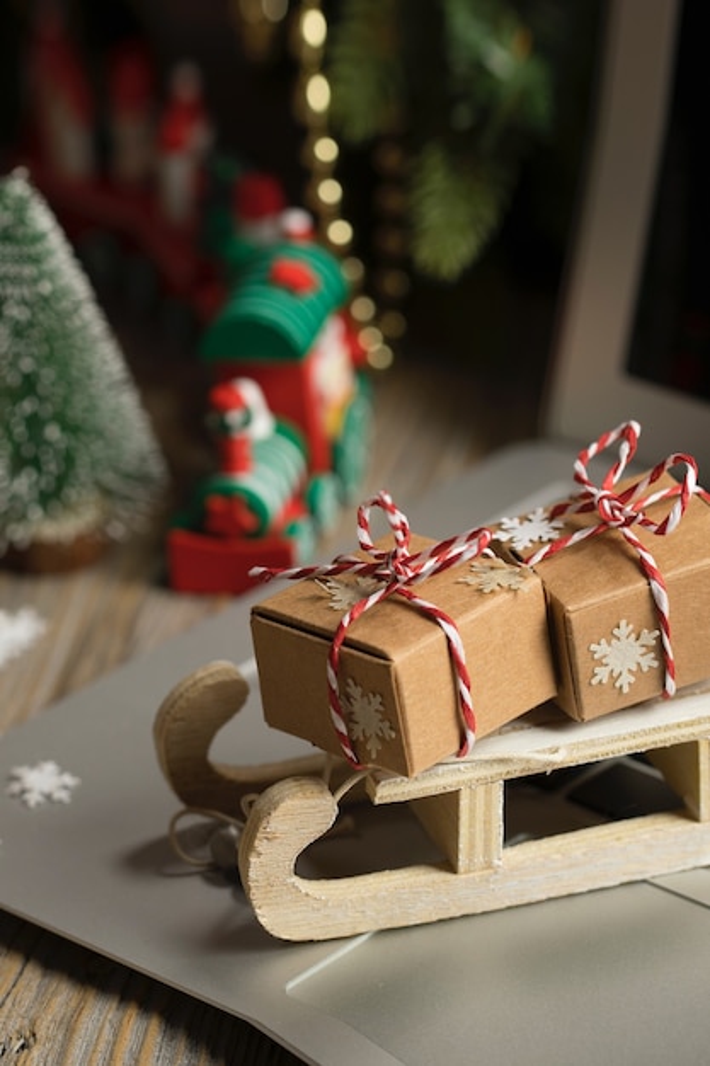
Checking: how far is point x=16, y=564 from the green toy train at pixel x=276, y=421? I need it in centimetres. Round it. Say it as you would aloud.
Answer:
seven centimetres
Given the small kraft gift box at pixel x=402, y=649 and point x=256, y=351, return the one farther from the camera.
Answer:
point x=256, y=351
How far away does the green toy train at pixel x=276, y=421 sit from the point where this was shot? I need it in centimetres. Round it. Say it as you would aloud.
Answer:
fifty-nine centimetres
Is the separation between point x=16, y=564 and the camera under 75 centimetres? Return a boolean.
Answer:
true
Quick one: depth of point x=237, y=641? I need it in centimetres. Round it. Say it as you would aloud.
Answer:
fifty-one centimetres
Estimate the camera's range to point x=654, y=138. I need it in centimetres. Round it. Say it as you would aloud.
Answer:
fifty-seven centimetres
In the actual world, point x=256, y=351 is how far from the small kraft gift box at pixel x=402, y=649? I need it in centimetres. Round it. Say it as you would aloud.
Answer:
twenty-one centimetres
